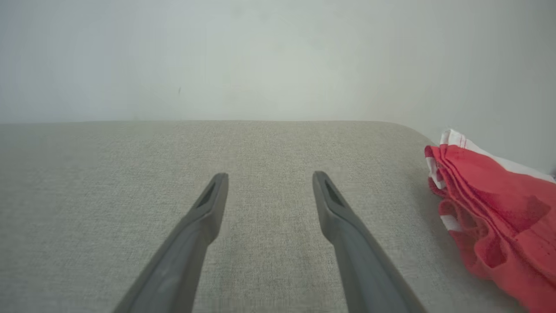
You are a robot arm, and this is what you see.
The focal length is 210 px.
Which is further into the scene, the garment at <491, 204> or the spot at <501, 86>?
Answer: spot at <501, 86>
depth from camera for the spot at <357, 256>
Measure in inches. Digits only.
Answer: 2.7
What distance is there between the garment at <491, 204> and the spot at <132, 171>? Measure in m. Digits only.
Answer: 0.332
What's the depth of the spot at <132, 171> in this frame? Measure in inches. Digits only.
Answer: 9.1
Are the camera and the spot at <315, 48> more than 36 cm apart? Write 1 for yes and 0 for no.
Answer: 1
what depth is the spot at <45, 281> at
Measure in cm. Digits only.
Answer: 13.9
